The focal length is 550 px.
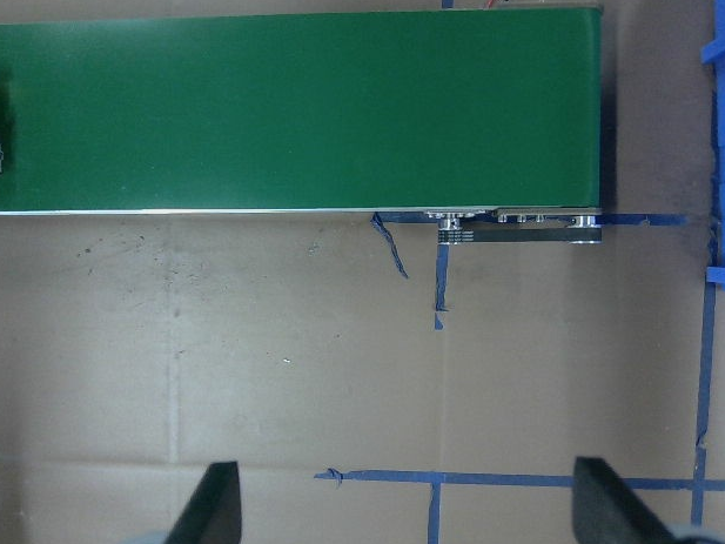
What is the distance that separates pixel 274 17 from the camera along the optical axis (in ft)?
1.381

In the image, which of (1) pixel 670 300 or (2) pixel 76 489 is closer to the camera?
(1) pixel 670 300

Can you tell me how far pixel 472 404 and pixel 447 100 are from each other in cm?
26.7

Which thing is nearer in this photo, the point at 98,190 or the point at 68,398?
the point at 98,190

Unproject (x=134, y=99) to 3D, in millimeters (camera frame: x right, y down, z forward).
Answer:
(-179, -136, 429)

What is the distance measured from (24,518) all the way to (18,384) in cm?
13.1

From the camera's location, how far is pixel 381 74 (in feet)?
1.376

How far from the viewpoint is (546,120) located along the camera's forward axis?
0.415m

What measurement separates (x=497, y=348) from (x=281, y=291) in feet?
0.667

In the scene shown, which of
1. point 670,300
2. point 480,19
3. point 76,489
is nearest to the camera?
point 480,19

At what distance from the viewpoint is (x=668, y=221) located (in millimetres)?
482

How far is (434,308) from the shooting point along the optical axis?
19.52 inches

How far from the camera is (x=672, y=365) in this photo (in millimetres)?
487

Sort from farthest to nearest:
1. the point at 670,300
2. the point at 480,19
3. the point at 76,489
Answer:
the point at 76,489
the point at 670,300
the point at 480,19

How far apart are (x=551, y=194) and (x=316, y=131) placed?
0.186 meters

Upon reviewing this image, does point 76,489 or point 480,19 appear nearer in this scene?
point 480,19

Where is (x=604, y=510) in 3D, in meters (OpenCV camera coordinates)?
(0.056, 0.055, 0.125)

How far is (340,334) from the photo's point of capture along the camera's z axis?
50.1 centimetres

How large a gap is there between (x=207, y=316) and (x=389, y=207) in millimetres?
205

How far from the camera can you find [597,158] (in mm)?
416

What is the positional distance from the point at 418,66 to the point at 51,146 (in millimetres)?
296

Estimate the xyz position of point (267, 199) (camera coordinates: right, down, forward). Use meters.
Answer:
(-0.074, -0.057, 0.427)

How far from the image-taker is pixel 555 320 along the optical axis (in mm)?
491
